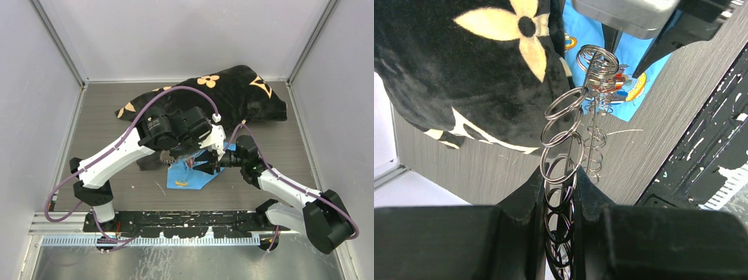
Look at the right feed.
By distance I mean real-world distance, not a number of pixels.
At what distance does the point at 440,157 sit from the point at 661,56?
673mm

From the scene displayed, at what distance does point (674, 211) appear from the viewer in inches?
1.34

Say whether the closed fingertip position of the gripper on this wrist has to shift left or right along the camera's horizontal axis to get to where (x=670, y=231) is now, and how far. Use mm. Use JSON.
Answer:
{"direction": "right", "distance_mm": 18}

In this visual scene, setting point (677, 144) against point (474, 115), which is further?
point (677, 144)

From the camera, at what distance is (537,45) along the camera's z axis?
31.9 cm

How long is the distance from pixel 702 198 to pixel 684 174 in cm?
5.9

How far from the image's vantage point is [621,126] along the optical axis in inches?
17.10

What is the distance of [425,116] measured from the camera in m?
0.349

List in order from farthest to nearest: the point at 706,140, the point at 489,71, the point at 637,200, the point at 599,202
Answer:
1. the point at 637,200
2. the point at 706,140
3. the point at 489,71
4. the point at 599,202

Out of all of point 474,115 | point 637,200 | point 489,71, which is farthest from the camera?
point 637,200

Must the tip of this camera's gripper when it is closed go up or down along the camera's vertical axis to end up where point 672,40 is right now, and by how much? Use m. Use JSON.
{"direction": "up", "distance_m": 0.092}

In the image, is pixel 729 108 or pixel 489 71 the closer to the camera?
pixel 489 71

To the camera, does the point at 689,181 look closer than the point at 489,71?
No

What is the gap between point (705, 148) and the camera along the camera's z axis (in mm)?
393

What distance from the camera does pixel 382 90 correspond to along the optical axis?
2.101 ft

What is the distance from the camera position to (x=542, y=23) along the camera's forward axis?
32.0 centimetres

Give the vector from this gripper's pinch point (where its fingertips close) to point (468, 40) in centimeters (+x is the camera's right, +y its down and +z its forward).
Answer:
(-10.4, -13.2, 11.2)

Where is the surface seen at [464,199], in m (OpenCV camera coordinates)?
(-0.310, 0.187, 0.732)

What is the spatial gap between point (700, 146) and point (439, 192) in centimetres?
77.3

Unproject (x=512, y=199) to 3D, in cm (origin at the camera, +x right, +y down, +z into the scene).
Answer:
(-1.8, 2.2, 8.4)

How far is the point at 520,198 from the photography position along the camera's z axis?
86mm

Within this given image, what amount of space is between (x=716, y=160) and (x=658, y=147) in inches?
3.76

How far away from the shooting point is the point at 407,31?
25.8cm

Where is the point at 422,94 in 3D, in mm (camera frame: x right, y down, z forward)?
(-190, -64, 311)

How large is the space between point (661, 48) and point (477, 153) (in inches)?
21.23

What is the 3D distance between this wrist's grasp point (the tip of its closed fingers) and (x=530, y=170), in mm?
428

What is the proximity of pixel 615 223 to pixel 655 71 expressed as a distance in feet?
1.222
